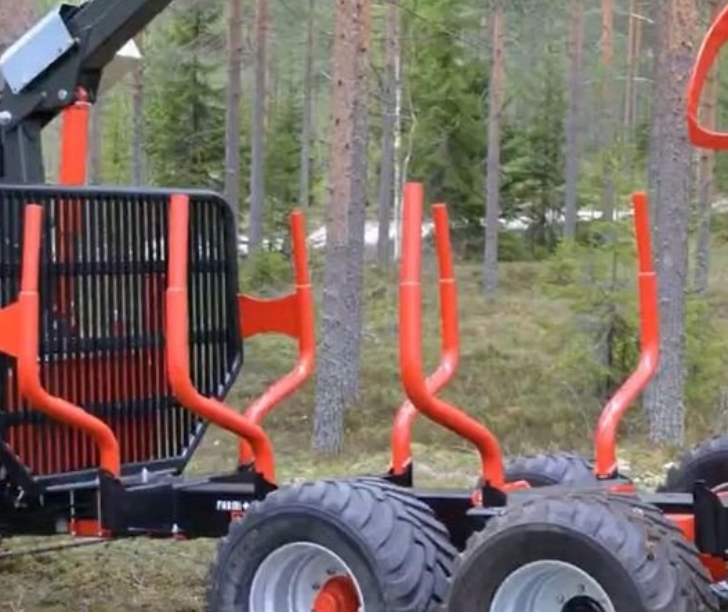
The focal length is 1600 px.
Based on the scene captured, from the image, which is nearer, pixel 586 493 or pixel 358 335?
pixel 586 493

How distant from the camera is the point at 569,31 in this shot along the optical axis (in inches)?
1631

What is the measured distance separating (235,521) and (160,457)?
60.9 inches

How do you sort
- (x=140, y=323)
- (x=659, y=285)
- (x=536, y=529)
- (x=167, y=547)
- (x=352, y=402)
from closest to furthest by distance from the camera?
(x=536, y=529), (x=140, y=323), (x=167, y=547), (x=659, y=285), (x=352, y=402)

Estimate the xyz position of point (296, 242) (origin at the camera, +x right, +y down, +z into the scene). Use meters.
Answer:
(-0.34, -0.33, 8.18)

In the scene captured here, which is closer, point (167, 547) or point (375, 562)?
point (375, 562)

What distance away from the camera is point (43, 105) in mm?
8434

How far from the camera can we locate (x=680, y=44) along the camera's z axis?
50.7 ft

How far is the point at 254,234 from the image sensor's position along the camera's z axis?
1176 inches

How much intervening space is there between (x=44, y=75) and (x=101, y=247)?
1156 mm

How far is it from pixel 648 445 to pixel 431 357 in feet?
24.2

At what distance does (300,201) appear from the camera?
127 ft

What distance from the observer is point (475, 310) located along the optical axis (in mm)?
29968

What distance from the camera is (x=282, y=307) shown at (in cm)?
858

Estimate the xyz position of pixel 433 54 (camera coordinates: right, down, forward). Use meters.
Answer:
(1.43, -5.24, 33.07)

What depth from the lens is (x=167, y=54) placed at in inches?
1225

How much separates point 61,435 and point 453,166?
26.2 m

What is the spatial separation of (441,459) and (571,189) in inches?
797

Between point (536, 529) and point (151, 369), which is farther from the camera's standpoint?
point (151, 369)

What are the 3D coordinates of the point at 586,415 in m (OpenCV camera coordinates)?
(2.48, 1.22, 17.77)

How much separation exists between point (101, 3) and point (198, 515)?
273 cm

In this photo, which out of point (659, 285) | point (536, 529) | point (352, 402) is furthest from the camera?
point (352, 402)

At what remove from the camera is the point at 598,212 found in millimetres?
26322
